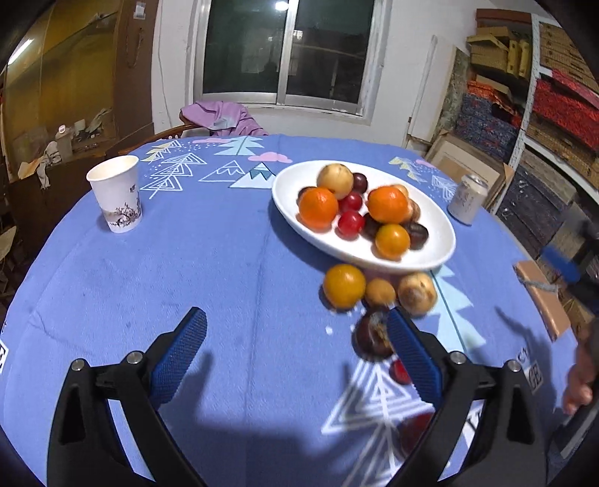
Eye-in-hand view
Set the gripper width for the orange at pixel (x=319, y=206): how wide is it?
1.7 inches

From where this photo was taken, how far away is the paper cup at pixel (x=113, y=180)?
7.4 inches

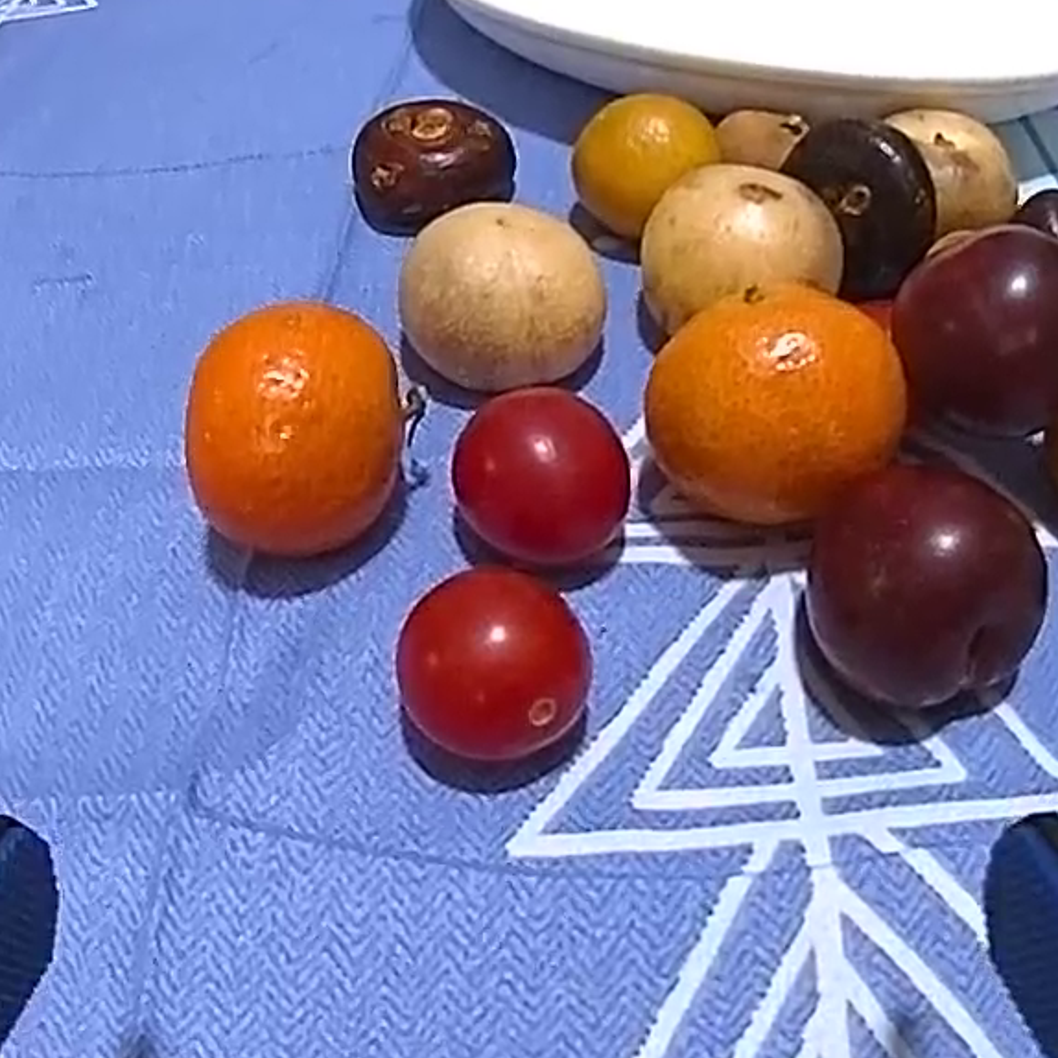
Set the gripper width for the small red tomato at pixel (x=489, y=658): how wide is it?
1.2 inches

From where this photo was taken, how far away is the small red tomato at pixel (x=489, y=658)?
6.6 inches

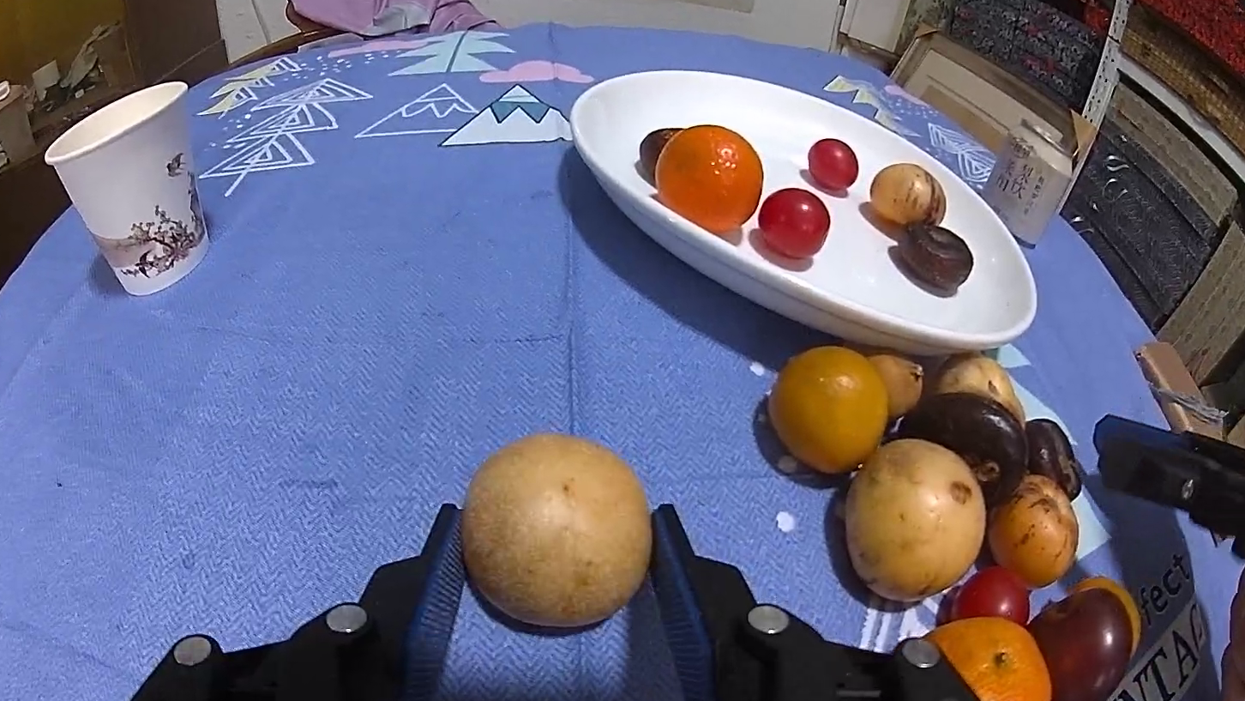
Set the gripper width for the pale round fruit at pixel (x=556, y=511): how wide is it?
1.6 inches

From where this photo was taken, how far away is the white plate at pixel (x=832, y=298)?
5.7 inches

